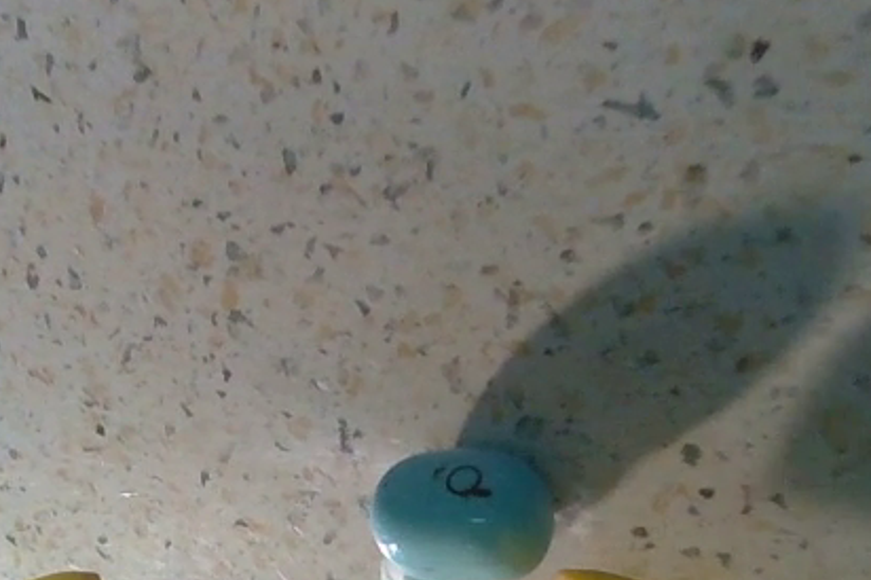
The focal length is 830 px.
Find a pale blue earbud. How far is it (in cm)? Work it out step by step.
Pixel: (464, 519)
Edges: (382, 549), (553, 518)
Size in pixels = √((553 - 382)² + (549 - 518)²) = 174 px
Actual size ≈ 2.0 cm
Depth = focal length · actual size / size in pixels = 830 · 2.0 / 174 = 9.5 cm
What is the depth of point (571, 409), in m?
0.095
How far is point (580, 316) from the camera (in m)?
0.092
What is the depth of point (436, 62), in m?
0.093
